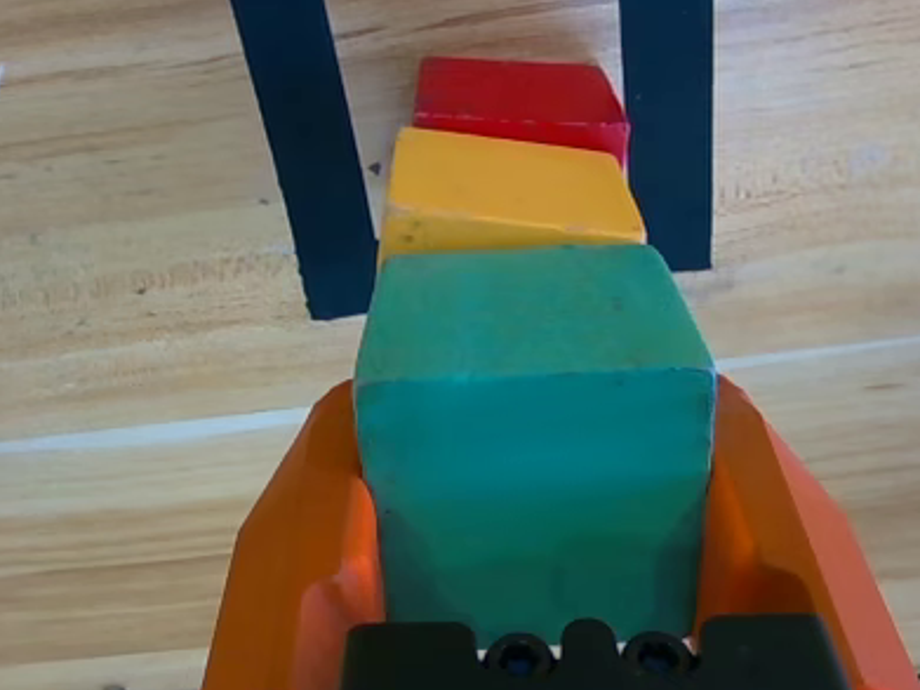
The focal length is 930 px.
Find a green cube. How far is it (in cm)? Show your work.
Pixel: (530, 422)
Edge pixels: (363, 453), (710, 436)
Size in the image = sqrt((710 - 363)^2 + (453 - 436)^2) = 347 px
Actual size: about 4.1 cm
Distance from the camera = focal length * actual size / size in the image = 930 * 4.1 / 347 = 11.0 cm
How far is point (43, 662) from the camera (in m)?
0.311
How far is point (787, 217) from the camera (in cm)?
22.3
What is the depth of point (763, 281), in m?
0.233
